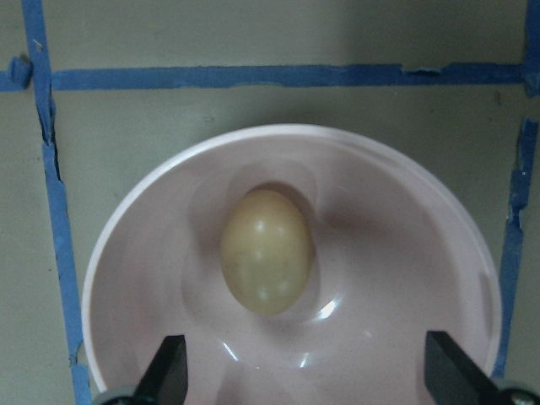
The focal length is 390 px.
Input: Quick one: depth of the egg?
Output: 16.8 centimeters
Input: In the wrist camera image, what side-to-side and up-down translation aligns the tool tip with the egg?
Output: left 1.5 centimeters, then up 3.5 centimeters
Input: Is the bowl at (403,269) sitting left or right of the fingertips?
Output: right
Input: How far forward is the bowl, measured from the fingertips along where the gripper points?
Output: 2.1 centimeters
